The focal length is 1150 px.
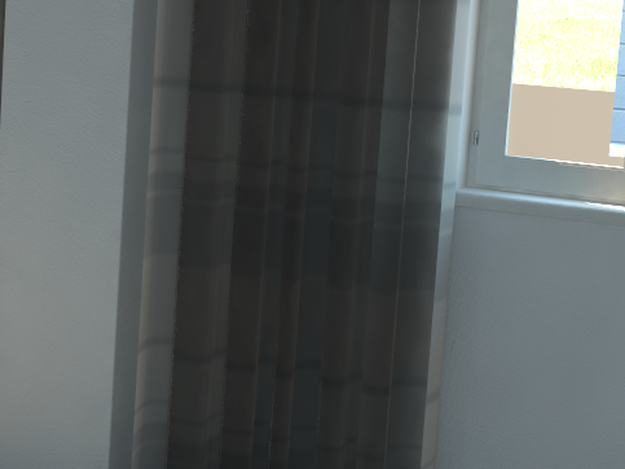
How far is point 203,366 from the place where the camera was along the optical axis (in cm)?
286

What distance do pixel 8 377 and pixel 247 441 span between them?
2.30 feet

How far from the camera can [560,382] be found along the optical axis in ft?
8.60

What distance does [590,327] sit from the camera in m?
2.58

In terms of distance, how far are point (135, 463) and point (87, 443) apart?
0.14 meters

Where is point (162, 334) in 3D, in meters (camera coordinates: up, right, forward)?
(-0.25, -0.38, 3.01)

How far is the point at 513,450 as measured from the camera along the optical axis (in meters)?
2.69

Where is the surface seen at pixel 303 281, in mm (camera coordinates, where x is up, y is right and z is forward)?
(-113, -20, 2816)

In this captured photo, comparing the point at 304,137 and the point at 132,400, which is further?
the point at 132,400

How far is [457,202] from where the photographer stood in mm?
2666

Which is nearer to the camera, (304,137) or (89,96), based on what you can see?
(304,137)

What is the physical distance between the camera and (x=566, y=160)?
2655mm

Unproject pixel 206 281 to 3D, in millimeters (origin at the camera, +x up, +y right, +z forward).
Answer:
(-111, -252, 2821)

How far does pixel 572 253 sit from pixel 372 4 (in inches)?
28.6

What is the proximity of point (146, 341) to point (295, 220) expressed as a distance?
0.55 meters

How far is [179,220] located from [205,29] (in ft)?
1.67

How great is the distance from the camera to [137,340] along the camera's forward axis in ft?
10.0

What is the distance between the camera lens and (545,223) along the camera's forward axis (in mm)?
2591

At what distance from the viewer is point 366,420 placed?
2690mm

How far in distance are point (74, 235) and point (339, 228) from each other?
2.39 ft

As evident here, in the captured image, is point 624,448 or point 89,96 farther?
point 89,96
